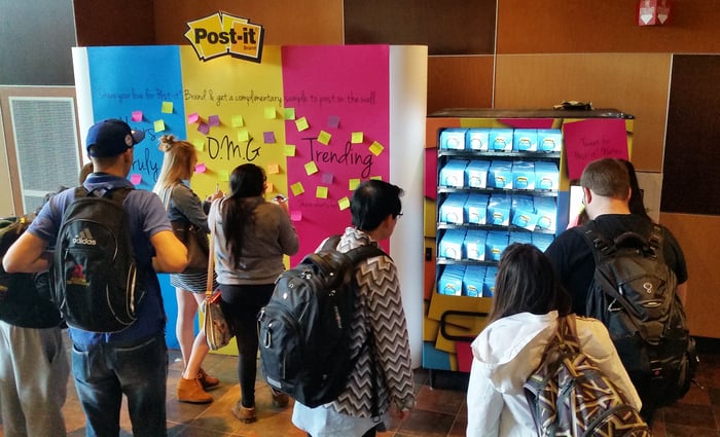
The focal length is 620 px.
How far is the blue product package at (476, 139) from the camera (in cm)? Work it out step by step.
Edge pixels: (465, 139), (489, 139)
Physical size ≈ 12.7 cm
Apparent size = 489 - 465 = 24 px
Distance from the camera = focal length * physical size / apparent size = 620 * 12.7 / 24 = 328.1 cm
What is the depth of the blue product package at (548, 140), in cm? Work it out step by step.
Edge pixels: (537, 140), (562, 140)
Physical size ≈ 13.2 cm
Apparent size = 562 - 537 = 25 px
Distance from the camera = focal length * physical size / apparent size = 620 * 13.2 / 25 = 327.4 cm
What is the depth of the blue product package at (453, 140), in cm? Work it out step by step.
Edge pixels: (439, 139), (465, 139)
Physical size ≈ 14.7 cm
Apparent size = 465 - 439 = 26 px
Distance from the camera = focal length * physical size / apparent size = 620 * 14.7 / 26 = 350.5 cm
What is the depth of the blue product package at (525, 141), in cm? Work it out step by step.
Edge pixels: (513, 140), (538, 140)
Physical size ≈ 13.1 cm
Apparent size = 538 - 513 = 25 px
Distance from the camera = focal length * physical size / apparent size = 620 * 13.1 / 25 = 324.9 cm
